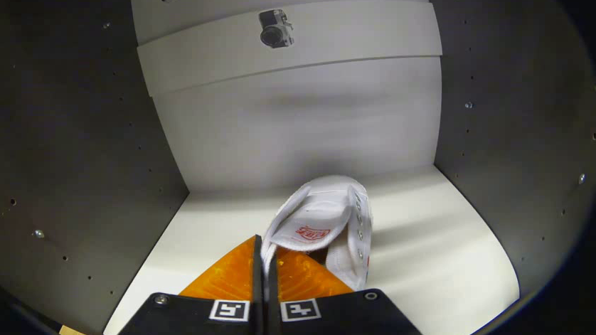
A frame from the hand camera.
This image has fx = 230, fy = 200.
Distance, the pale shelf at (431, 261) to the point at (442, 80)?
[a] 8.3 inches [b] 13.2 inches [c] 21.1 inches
a
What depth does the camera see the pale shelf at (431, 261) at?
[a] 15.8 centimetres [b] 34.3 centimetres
a
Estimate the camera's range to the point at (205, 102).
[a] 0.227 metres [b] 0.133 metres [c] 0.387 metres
a
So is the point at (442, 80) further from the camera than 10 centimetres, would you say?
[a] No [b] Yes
b
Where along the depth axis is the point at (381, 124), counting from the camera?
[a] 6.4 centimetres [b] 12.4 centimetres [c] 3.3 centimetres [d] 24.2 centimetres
d
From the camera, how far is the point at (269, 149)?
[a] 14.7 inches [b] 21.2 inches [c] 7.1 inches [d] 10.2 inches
d
